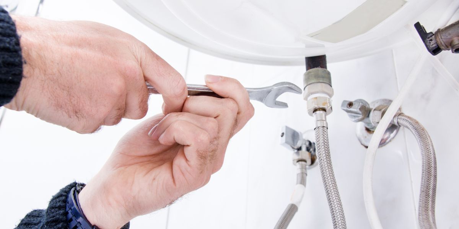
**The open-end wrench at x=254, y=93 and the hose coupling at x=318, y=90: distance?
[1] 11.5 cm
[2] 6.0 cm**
[2] 6.0 cm

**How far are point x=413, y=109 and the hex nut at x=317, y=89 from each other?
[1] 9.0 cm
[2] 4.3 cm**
[1] 9.0 cm

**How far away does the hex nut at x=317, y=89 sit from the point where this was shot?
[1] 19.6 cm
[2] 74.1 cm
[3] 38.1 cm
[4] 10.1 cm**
[3] 38.1 cm

